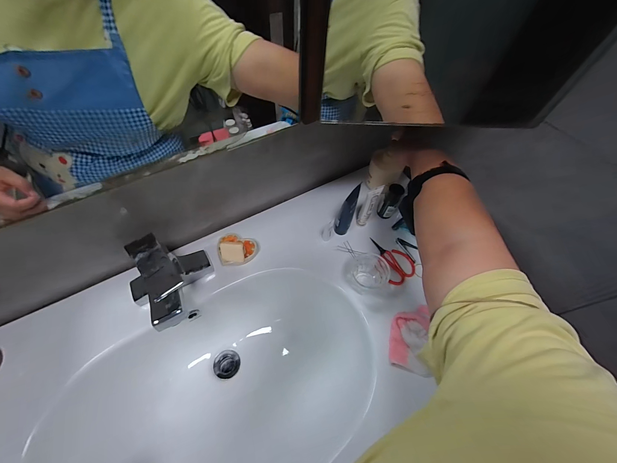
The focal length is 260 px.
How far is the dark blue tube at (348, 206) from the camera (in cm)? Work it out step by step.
Edges: (360, 183), (339, 235)
Real size ≈ 11.7 cm
Size in pixels = sqrt((360 - 339)^2 + (235 - 183)^2) = 56 px
Distance from the camera = focal length * real size / size in pixels = 260 * 11.7 / 56 = 54.3 cm
